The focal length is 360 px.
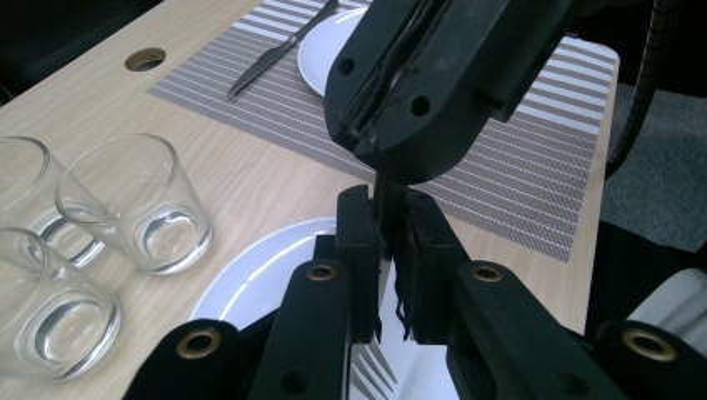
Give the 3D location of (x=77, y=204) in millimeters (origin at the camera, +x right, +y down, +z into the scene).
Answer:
(-177, 3, 232)

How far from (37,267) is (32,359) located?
0.06 meters

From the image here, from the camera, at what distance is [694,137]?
121.5cm

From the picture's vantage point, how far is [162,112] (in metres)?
0.39

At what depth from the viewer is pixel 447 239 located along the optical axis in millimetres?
82

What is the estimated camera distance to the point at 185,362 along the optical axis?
0.05 metres

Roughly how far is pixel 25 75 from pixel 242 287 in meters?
0.93

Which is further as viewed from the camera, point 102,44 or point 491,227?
point 102,44

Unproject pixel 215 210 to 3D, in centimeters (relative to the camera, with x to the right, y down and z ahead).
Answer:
(-11.6, 1.0, 31.1)

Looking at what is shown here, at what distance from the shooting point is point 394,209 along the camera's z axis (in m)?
0.10

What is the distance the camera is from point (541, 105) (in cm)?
37.2

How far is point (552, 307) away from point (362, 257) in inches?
9.15

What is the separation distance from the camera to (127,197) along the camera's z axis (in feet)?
0.91

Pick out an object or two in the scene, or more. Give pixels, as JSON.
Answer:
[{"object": "tines", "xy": [369, 367]}]

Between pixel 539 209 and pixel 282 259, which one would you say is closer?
pixel 282 259

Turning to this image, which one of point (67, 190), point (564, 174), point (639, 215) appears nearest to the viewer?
point (67, 190)

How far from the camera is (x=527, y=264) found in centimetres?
27.3

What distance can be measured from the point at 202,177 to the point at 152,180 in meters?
0.06
